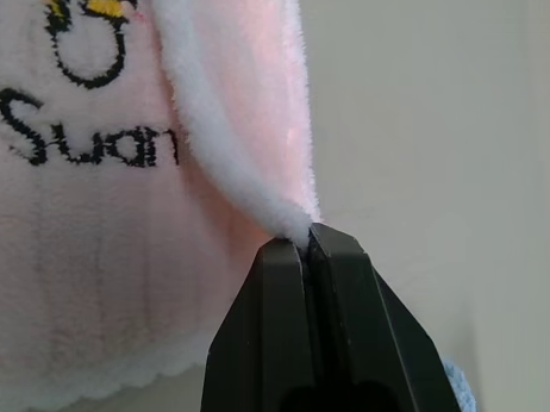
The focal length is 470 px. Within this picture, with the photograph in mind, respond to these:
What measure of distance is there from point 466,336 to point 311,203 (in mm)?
168

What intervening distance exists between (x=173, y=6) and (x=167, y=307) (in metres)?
0.07

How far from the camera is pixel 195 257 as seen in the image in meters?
0.10

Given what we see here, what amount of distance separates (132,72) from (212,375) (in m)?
0.07

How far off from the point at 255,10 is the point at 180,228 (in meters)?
0.06

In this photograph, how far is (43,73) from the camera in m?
0.09

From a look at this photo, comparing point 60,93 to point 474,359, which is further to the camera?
point 474,359

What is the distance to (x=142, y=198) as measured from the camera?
98mm

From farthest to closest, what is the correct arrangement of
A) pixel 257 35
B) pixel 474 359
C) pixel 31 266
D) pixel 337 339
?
pixel 474 359
pixel 257 35
pixel 31 266
pixel 337 339

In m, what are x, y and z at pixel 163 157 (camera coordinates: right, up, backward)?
(-0.024, 0.010, -0.100)

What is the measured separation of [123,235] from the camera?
0.312 feet

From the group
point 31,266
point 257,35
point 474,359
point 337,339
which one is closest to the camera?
point 337,339

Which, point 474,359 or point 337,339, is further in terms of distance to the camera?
point 474,359

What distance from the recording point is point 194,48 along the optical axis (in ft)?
0.34

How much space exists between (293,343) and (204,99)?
0.196 ft

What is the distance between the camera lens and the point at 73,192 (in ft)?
0.29

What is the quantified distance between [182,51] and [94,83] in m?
0.02

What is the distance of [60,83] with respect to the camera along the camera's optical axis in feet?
0.29

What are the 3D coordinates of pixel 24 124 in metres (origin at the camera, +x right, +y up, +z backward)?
(-0.046, 0.015, -0.085)

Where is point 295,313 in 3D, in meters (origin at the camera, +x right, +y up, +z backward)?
(0.003, -0.015, -0.066)

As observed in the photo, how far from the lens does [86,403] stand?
0.300 feet

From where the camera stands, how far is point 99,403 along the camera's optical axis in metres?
0.09

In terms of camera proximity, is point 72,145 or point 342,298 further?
point 72,145
